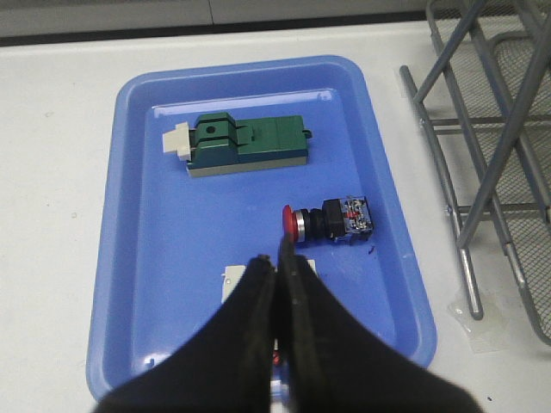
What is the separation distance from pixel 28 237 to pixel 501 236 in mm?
410

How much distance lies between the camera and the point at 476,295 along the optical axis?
13.83 inches

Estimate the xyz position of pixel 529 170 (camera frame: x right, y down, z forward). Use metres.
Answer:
(0.162, -0.011, 0.273)

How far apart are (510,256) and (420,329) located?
0.276ft

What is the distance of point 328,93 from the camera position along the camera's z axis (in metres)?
0.48

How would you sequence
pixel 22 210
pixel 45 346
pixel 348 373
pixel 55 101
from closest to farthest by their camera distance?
pixel 348 373 < pixel 45 346 < pixel 22 210 < pixel 55 101

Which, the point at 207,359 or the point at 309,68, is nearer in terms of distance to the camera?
the point at 207,359

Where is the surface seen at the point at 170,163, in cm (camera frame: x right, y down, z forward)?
(-10.9, -2.4, 43.5)

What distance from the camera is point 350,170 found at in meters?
0.42

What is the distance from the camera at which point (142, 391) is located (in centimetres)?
6.1

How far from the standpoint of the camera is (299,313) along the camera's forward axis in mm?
84

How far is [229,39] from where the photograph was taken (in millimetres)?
530

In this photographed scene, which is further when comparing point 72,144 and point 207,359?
point 72,144

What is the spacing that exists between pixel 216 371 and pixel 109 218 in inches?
13.47

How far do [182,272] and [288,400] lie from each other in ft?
1.00

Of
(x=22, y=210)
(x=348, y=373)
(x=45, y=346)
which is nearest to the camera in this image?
(x=348, y=373)

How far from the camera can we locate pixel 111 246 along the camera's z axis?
0.36 meters

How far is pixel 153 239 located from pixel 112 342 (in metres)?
0.10

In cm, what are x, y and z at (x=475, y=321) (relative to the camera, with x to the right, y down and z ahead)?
(16.5, 11.1, 35.3)

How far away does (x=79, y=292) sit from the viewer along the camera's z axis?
0.38 metres

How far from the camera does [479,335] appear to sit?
347 millimetres

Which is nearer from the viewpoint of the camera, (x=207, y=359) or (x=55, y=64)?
(x=207, y=359)

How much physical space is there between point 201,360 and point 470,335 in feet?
1.11
